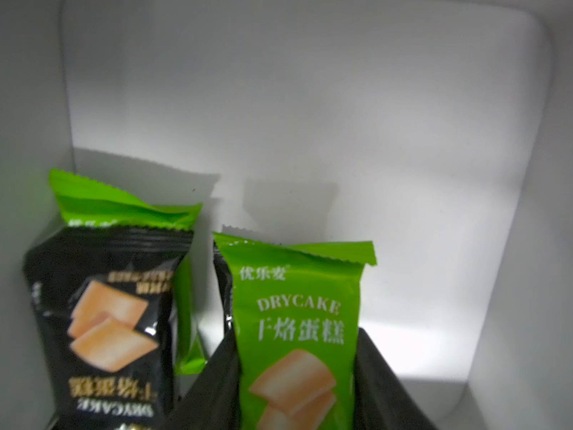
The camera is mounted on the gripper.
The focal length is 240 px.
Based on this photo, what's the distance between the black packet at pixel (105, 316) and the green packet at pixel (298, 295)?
6.4 centimeters.
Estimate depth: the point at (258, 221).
9.7 centimeters.
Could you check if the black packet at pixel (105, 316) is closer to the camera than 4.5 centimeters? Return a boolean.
False
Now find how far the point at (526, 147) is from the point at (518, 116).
1.2 centimeters.
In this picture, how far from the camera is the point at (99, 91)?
8.3 centimeters.
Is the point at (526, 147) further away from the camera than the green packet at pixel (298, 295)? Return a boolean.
True
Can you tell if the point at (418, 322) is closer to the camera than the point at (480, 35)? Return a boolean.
False
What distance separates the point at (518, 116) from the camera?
9.2 centimeters.
